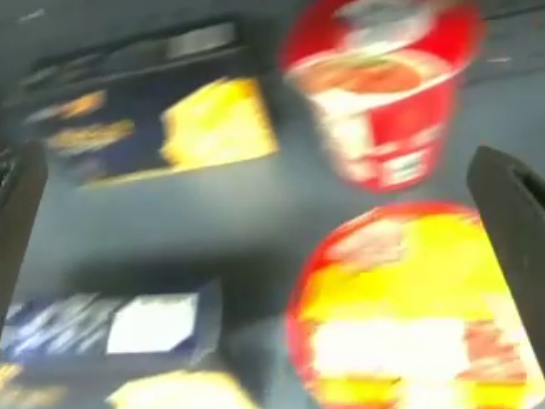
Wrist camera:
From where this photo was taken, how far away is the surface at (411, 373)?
around 20.6 cm
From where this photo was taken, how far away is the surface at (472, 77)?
around 40.9 cm
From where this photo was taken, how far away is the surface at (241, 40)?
around 33.8 cm
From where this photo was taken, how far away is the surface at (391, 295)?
around 22.4 cm
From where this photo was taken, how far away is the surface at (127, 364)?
around 23.3 cm
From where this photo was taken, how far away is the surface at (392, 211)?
around 24.5 cm
